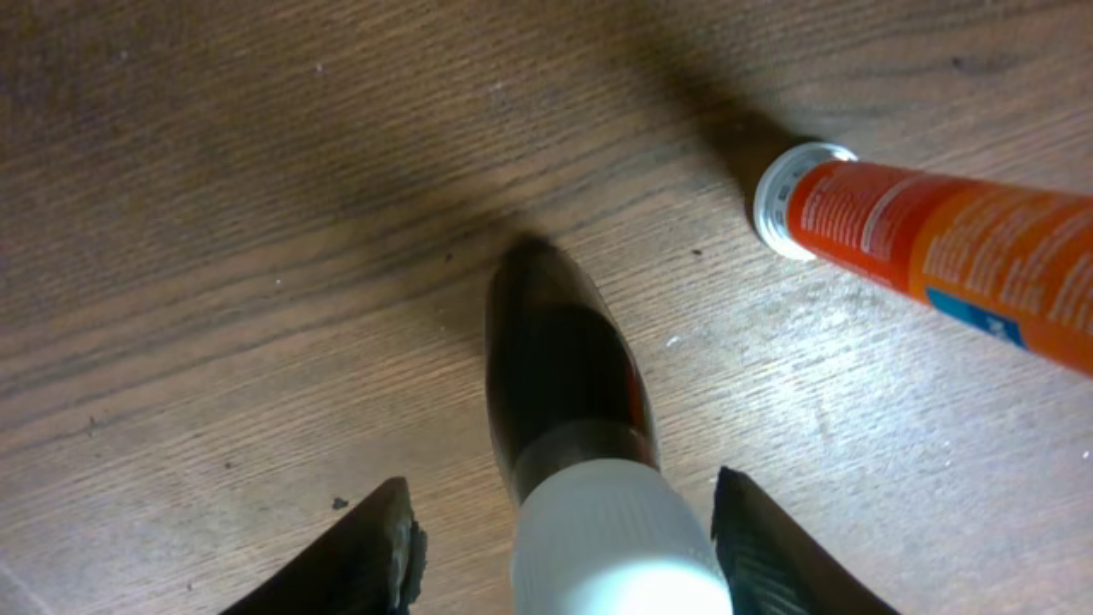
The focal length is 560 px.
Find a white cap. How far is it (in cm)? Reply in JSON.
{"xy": [612, 554], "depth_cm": 7.0}
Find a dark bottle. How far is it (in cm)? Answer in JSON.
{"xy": [567, 400], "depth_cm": 9.9}
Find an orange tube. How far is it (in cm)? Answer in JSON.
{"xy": [977, 246], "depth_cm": 9.6}
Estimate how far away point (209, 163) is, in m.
0.150
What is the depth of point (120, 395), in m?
0.172
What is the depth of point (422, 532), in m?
0.201
